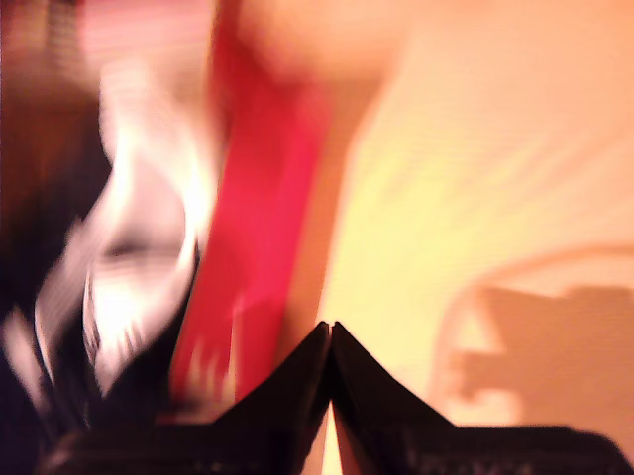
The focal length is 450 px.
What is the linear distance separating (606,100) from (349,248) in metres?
0.147

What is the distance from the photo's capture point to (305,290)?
26.1 cm

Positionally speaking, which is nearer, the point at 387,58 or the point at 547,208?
the point at 547,208

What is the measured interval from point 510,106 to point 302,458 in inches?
8.51

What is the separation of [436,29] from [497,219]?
0.406 ft

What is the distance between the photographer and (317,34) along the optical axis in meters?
0.307

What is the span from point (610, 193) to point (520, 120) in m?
0.057

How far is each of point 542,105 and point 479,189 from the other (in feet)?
0.172

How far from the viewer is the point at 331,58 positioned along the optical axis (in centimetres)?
29.7

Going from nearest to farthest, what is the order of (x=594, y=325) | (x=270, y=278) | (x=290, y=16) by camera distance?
1. (x=594, y=325)
2. (x=270, y=278)
3. (x=290, y=16)

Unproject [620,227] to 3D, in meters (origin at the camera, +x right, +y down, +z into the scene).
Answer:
(0.134, -0.005, 0.204)

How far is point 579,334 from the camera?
0.199 meters

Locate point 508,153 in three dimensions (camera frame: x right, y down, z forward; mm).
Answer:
(95, -43, 233)

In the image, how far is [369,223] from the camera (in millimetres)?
255

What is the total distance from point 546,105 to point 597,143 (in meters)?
0.032

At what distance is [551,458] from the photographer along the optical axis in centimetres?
5.2

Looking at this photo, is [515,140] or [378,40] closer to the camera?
[515,140]

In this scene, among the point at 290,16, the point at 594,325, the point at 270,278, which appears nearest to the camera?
the point at 594,325

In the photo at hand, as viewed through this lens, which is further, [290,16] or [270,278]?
[290,16]

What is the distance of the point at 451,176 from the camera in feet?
0.796

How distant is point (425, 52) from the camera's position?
0.878 ft

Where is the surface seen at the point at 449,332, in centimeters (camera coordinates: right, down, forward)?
(6.2, 4.7, 22.2)

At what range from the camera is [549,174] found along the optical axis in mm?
222
